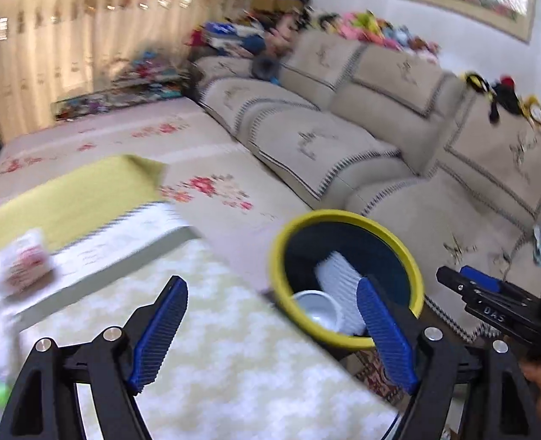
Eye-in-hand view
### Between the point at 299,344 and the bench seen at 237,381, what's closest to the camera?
The bench seen at 237,381

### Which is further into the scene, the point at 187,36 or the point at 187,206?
The point at 187,36

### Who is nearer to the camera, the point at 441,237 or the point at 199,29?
The point at 441,237

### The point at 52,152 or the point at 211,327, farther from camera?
The point at 52,152

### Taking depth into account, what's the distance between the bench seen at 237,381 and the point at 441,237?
84.3 centimeters

